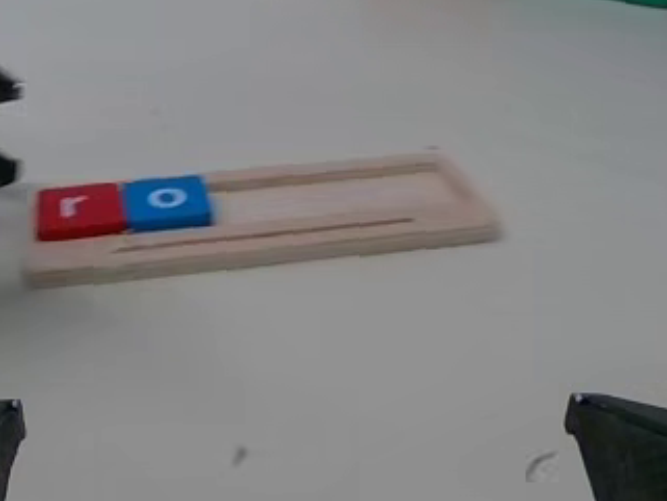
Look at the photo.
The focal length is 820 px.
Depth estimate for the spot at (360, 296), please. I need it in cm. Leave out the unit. 27.0
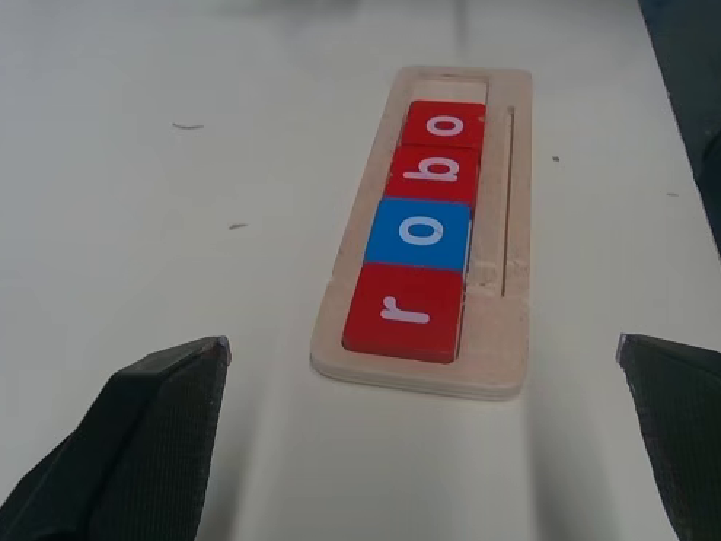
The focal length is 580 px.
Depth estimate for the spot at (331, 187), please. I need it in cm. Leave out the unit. 23.8
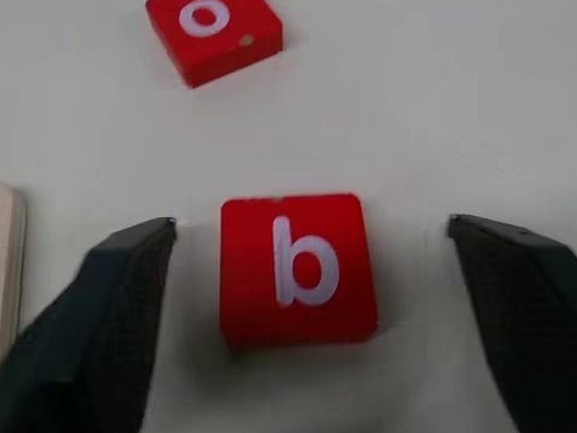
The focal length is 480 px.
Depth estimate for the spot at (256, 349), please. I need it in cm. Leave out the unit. 10.4
